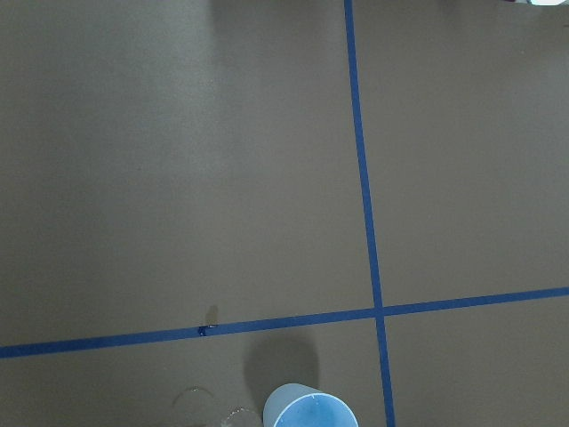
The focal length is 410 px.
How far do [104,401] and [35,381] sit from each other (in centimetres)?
6.2

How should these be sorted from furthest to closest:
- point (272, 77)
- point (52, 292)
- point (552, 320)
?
1. point (552, 320)
2. point (272, 77)
3. point (52, 292)

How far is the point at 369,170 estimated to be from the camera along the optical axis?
0.472m

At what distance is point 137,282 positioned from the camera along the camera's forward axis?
394mm

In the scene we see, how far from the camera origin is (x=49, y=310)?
0.373 m

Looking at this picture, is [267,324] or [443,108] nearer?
[267,324]

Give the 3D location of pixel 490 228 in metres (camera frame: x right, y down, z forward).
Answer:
(0.250, 0.020, 0.498)

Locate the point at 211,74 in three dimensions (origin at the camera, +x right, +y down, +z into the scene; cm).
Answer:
(-8.0, -15.0, 44.5)

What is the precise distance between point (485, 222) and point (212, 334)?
346mm

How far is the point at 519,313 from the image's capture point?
489mm

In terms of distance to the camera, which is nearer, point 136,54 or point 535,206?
point 136,54

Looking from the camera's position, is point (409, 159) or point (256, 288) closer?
point (256, 288)

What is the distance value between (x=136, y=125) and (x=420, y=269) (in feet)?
1.133

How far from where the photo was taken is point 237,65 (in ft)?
1.490

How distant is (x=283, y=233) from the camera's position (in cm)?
43.6

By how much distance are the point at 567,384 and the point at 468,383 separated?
0.449 feet

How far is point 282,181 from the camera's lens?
17.53 inches

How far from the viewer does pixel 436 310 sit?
465 mm

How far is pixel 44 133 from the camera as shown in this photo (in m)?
0.396

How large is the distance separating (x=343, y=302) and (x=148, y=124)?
0.276 meters

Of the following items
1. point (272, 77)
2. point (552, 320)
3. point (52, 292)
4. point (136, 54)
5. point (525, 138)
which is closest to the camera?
point (52, 292)

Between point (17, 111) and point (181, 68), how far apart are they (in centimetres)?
16.4

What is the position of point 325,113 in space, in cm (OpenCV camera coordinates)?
(4.7, -11.3, 47.1)
